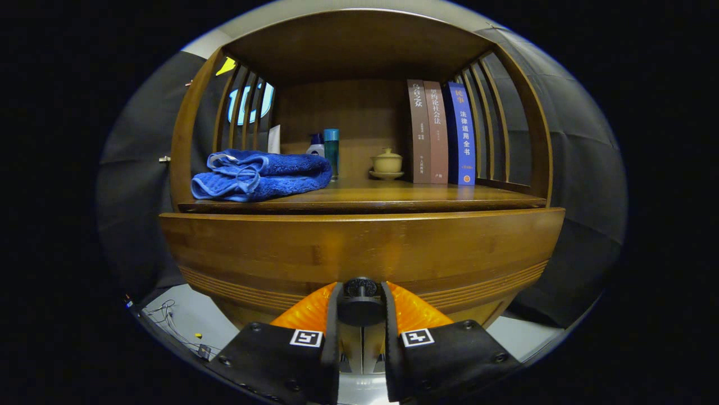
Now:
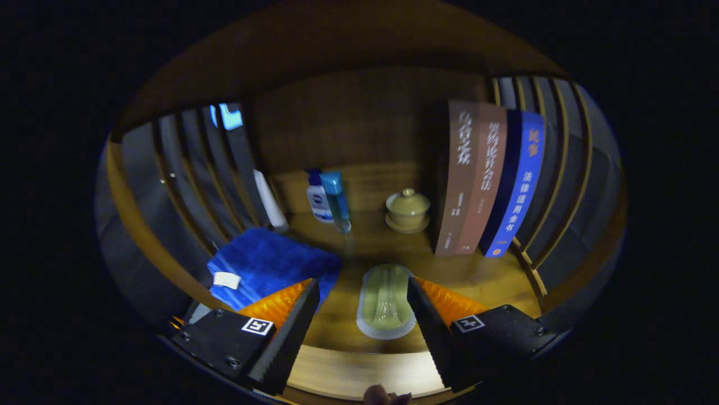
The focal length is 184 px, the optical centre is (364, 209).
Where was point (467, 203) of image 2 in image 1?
[428, 132]
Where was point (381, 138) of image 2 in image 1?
[368, 120]
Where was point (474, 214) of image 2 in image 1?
[435, 140]
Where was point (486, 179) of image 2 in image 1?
[436, 117]
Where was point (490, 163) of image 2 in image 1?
[436, 108]
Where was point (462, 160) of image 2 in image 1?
[417, 104]
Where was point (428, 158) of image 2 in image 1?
[400, 135]
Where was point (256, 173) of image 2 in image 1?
[271, 130]
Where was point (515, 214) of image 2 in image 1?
[466, 139]
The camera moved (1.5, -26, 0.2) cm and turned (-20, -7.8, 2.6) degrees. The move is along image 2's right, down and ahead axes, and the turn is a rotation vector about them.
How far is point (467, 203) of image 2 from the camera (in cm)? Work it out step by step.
Same point in image 1: (428, 132)
Lens distortion: too large to triangulate
Estimated depth ≈ 21.1 cm
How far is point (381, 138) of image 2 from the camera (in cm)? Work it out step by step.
Same point in image 1: (368, 120)
Lens distortion: too large to triangulate
Estimated depth ≈ 31.5 cm
